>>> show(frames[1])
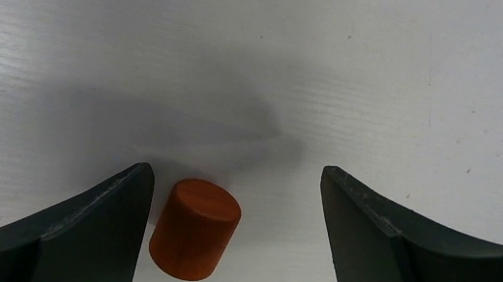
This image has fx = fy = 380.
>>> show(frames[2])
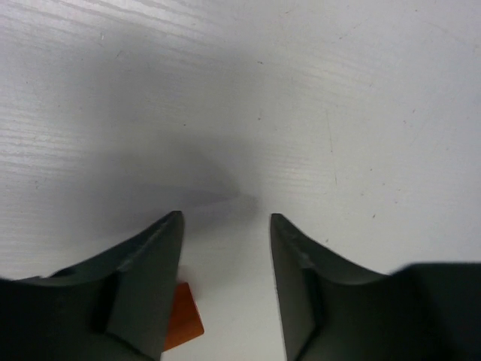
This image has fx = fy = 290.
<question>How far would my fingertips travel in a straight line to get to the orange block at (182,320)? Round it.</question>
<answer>about 5 centimetres</answer>
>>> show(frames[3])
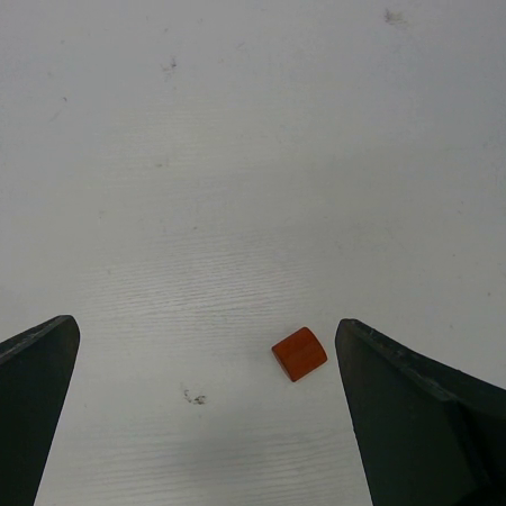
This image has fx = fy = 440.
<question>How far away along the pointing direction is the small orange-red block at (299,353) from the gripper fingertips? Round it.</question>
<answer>about 7 centimetres</answer>
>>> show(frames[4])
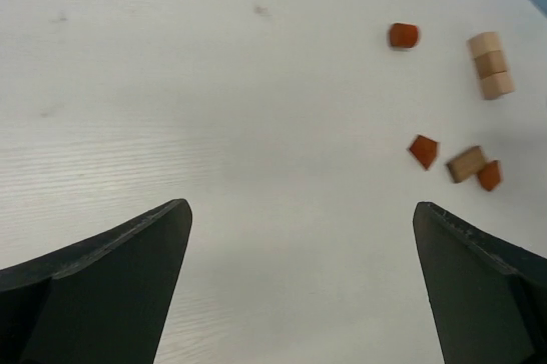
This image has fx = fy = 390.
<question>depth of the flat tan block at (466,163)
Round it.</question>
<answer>about 51 centimetres</answer>
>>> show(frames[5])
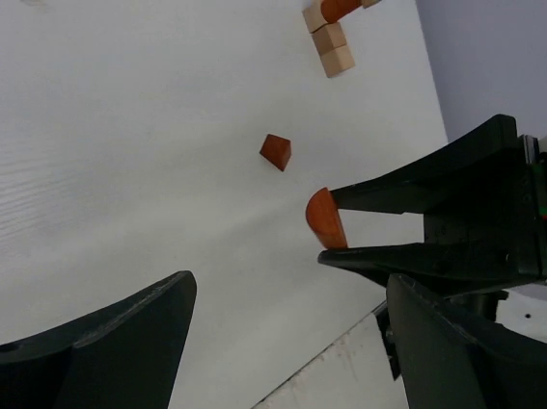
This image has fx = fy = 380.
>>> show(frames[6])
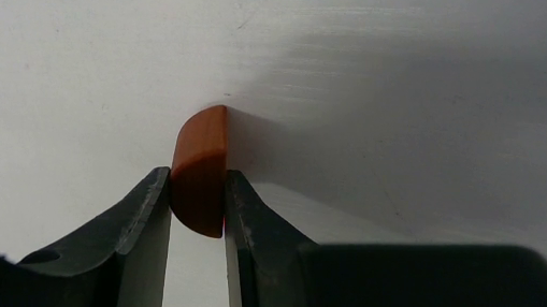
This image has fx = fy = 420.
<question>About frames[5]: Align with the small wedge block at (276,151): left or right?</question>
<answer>left</answer>
